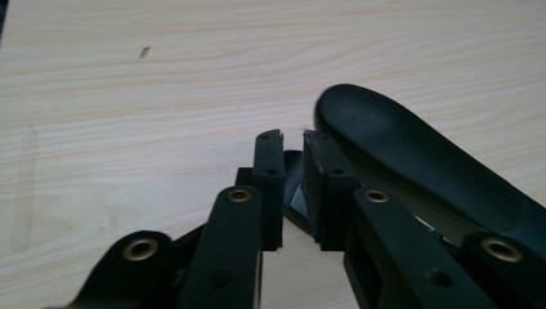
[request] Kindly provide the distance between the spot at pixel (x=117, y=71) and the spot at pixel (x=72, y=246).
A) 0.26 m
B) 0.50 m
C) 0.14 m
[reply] C)
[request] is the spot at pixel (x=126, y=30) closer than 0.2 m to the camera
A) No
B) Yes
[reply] A)
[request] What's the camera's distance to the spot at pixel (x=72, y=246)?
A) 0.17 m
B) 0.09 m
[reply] A)
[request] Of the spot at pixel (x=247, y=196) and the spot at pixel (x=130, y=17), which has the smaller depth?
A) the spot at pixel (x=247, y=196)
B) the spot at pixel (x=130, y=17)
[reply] A)
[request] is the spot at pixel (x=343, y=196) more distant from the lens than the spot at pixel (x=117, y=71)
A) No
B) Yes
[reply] A)
